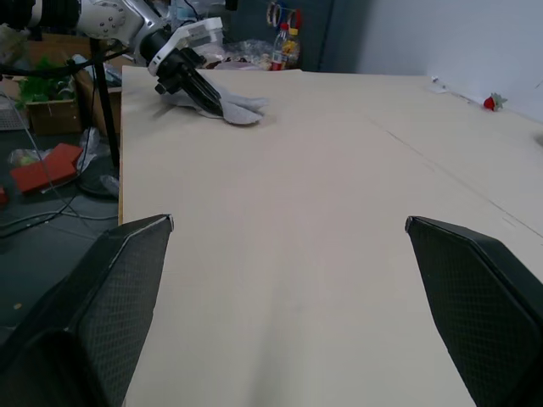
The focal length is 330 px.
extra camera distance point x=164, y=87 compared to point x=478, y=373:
38.7 centimeters.
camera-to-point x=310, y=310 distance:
21.6 centimeters.
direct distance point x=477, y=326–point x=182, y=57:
45.0 centimeters.
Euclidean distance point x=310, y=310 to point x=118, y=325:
16.7 centimeters.
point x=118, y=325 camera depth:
6.5 centimeters.
